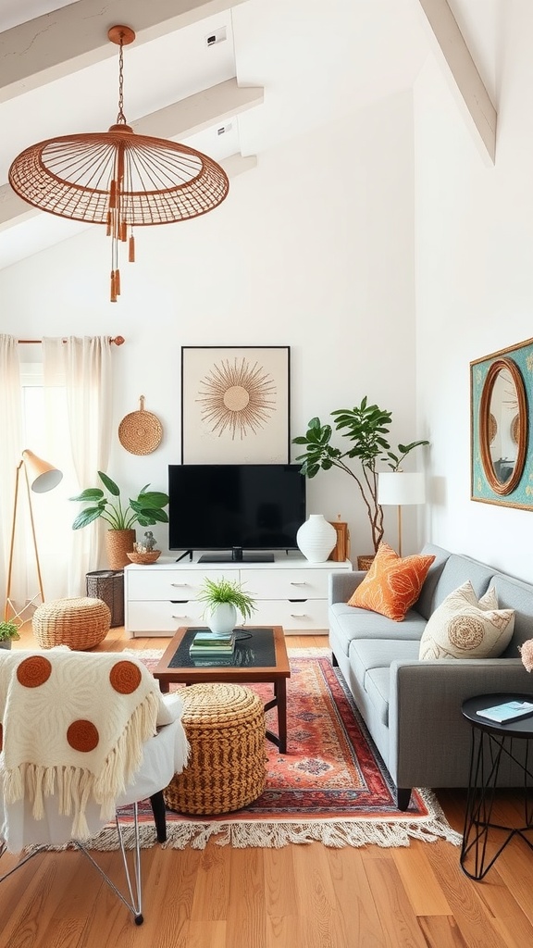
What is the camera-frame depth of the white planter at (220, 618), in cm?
353.5
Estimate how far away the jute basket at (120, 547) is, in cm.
555.9
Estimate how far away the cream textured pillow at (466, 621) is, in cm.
273.0
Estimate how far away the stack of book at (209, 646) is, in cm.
338.1
